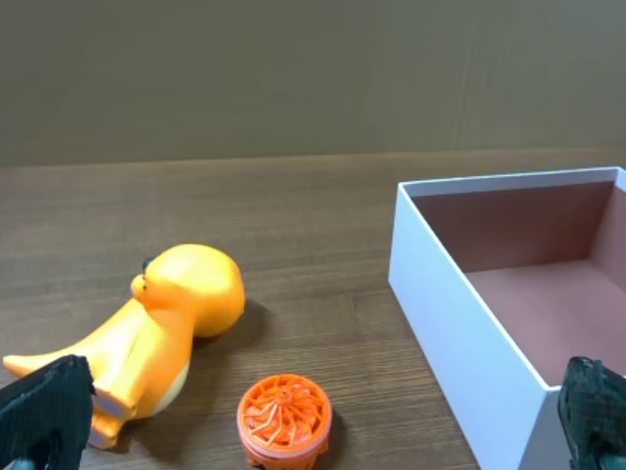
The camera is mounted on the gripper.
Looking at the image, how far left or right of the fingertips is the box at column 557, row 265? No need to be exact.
right 201 mm
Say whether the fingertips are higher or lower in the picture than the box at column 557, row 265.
lower
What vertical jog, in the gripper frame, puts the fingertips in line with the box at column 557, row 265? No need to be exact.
down 163 mm
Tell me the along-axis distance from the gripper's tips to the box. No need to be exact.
293 mm
